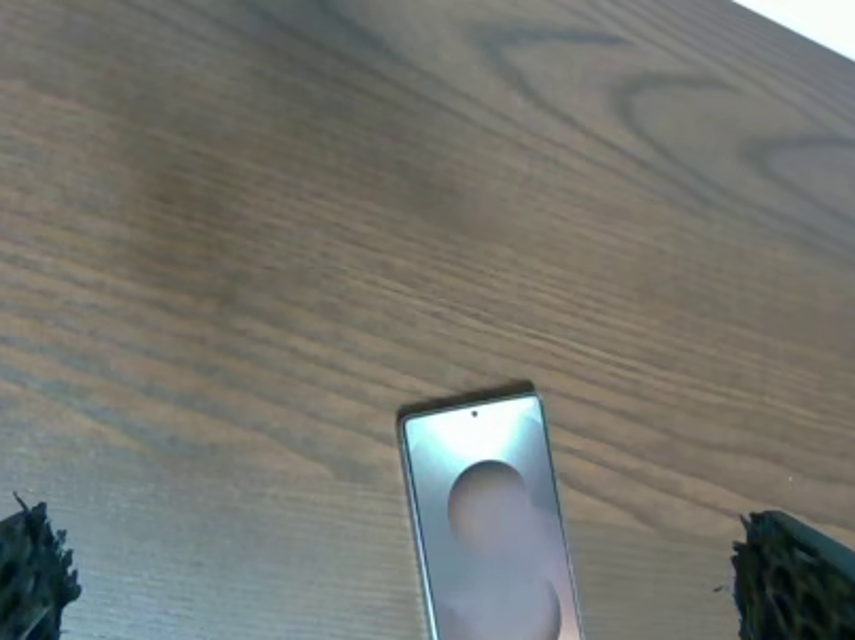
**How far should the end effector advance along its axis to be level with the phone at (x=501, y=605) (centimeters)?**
16.8 cm

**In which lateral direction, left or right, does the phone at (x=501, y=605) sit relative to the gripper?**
right

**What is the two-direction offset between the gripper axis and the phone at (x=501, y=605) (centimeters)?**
5.6 cm to the right and 20.4 cm down

